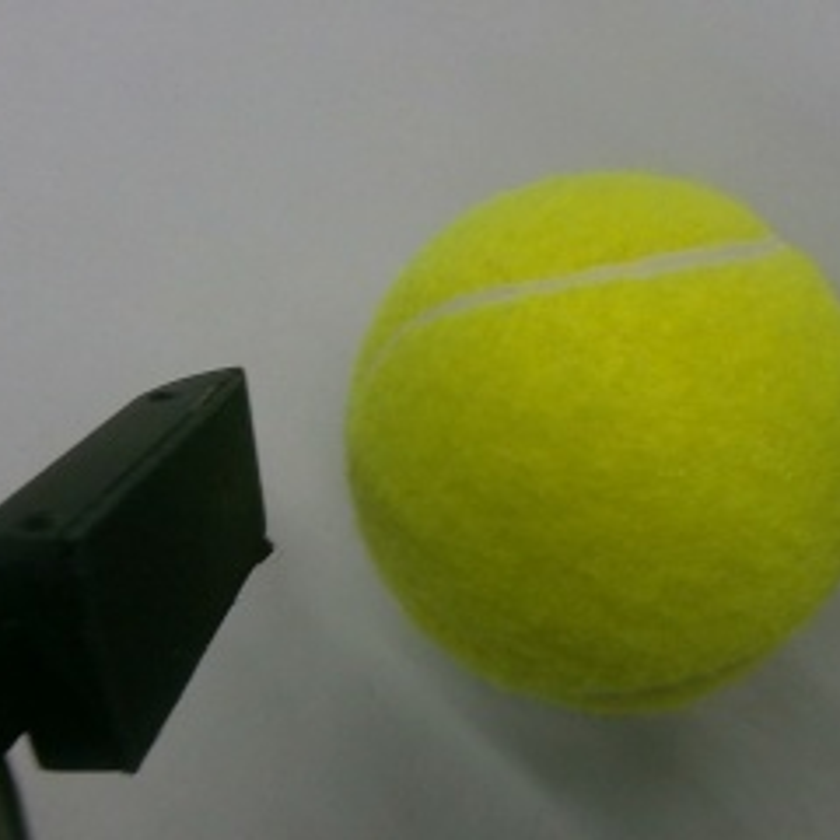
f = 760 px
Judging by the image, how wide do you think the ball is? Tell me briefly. About 5.9 cm.
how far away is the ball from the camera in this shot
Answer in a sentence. It's roughly 7.1 cm from the lens.
